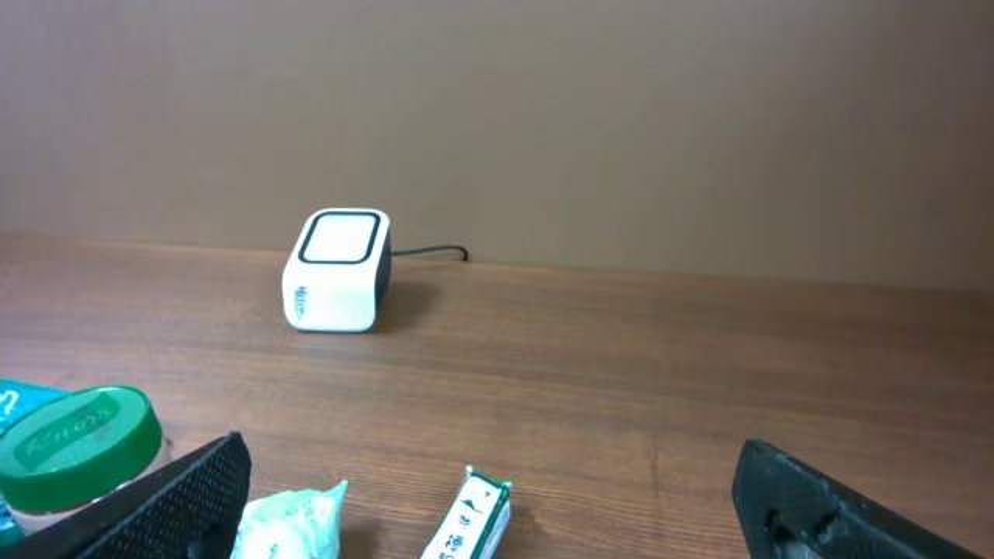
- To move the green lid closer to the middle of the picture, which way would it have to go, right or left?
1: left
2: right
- 2
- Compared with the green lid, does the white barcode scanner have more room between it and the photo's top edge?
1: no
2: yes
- 1
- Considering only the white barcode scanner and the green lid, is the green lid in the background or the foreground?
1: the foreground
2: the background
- 1
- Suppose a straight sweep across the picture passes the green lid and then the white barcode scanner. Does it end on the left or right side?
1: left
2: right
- 2
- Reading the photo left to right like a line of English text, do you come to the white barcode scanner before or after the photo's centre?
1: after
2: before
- 2
